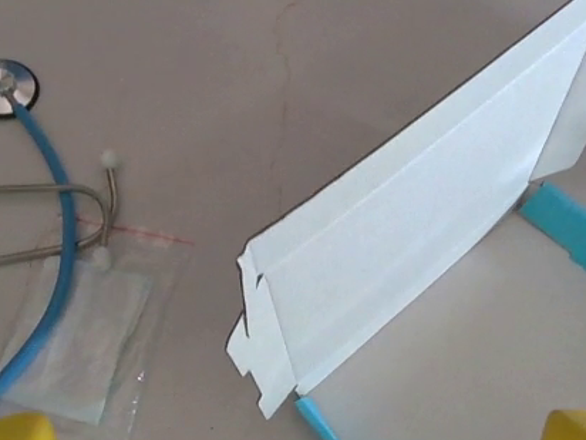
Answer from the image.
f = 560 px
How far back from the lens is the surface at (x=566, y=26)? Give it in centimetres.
22.2
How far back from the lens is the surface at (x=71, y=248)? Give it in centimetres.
33.7
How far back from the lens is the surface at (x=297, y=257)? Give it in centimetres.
18.2
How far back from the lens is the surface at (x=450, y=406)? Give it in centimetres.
31.5
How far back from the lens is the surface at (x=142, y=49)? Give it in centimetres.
41.4
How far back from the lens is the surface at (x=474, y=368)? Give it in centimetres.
32.4
